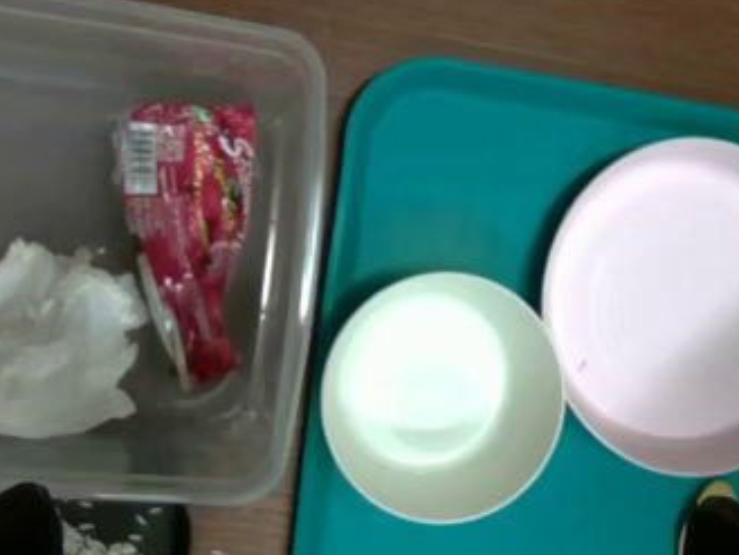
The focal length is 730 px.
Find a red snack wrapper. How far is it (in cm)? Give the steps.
Pixel: (180, 142)
Opposite edges: (185, 106), (185, 387)
Apparent span = 387 - 106 = 281 px
Real span ≈ 13.2 cm
Distance from the camera = focal length * real span / apparent span = 730 * 13.2 / 281 = 34.3 cm
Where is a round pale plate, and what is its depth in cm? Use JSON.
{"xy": [695, 295], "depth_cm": 42.5}
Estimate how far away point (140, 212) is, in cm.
34.2
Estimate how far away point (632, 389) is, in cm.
41.7
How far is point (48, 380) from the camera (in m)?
0.317
